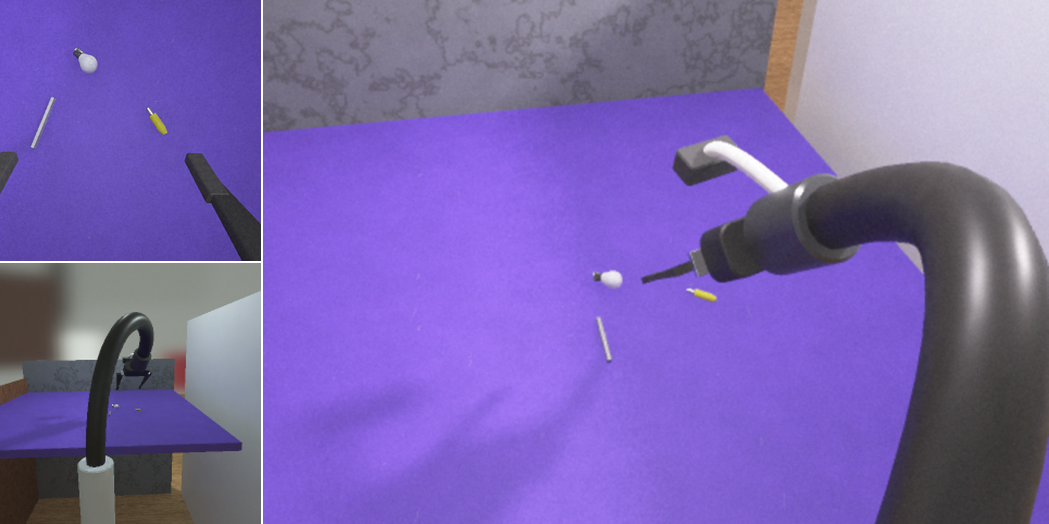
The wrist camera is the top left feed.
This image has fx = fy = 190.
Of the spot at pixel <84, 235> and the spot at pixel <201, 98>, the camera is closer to the spot at pixel <84, 235>.
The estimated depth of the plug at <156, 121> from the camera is 0.24 m.
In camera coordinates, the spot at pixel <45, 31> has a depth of 0.26 m.
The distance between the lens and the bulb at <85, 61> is 0.23 m.
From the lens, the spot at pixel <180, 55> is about 0.27 m away.
